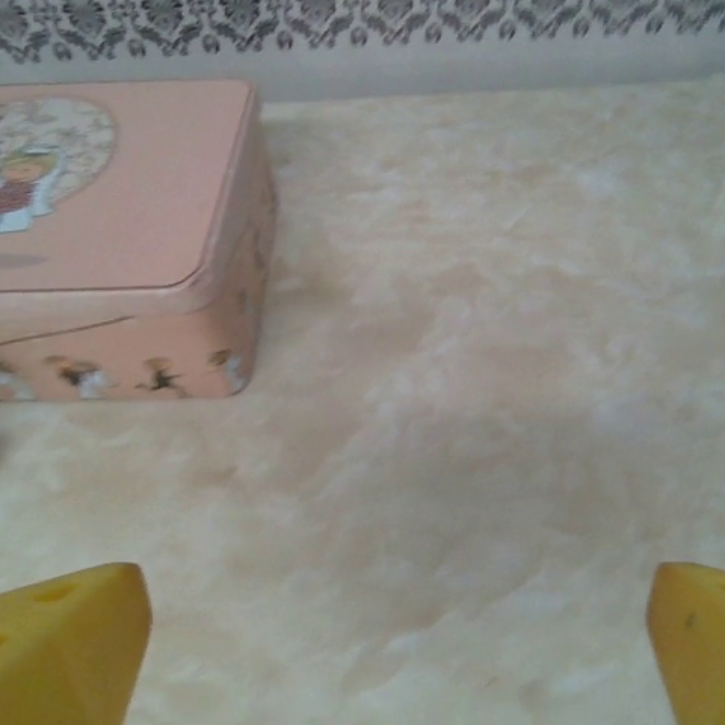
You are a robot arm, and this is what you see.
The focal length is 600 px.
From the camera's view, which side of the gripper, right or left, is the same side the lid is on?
left
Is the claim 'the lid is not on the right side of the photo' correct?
yes
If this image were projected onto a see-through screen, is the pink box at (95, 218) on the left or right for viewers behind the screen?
right
